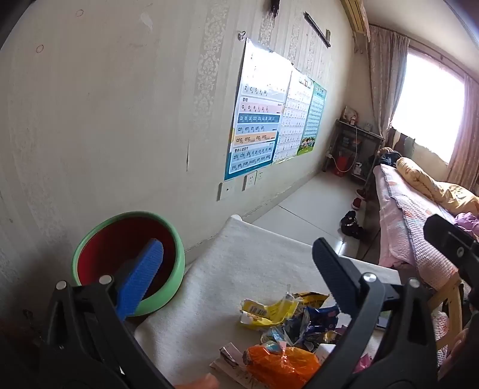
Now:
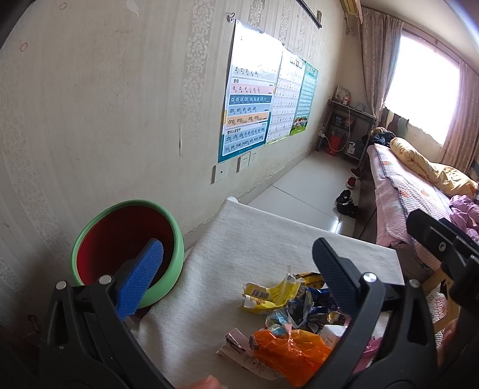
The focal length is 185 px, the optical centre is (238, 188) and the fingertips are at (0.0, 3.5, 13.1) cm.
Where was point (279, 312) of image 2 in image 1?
[275, 329]
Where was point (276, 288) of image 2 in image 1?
[274, 306]
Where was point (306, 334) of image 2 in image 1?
[300, 352]
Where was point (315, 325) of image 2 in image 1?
[312, 344]
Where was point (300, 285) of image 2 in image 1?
[298, 303]
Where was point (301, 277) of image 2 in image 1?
[300, 296]
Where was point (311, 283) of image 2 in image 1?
[309, 302]
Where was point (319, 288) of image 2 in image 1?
[318, 308]
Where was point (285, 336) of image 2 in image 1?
[279, 352]
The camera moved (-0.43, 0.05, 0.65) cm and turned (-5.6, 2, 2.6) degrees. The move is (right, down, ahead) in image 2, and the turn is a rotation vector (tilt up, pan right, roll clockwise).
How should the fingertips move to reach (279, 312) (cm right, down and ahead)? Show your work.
In image 1: (275, 329)
Lens distortion: too large to triangulate
Estimated depth ≈ 21.1 cm
Right of the camera ≈ 5.8 cm
Down from the camera ≈ 17.4 cm
From the fingertips = (right, down, depth) - fingertips = (5.8, 17.4, 21.1) - (0.0, 3.5, 13.1) = (5.8, 13.9, 8.0) cm
Between the fingers? no
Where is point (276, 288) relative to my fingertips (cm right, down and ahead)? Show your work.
In image 1: (274, 306)
Lens distortion: too large to triangulate
Estimated depth ≈ 28.0 cm
Right of the camera ≈ 6.6 cm
Down from the camera ≈ 17.4 cm
From the fingertips = (right, down, depth) - fingertips = (6.6, 17.4, 28.0) - (0.0, 3.5, 13.1) = (6.6, 13.9, 14.9) cm
Between the fingers? no
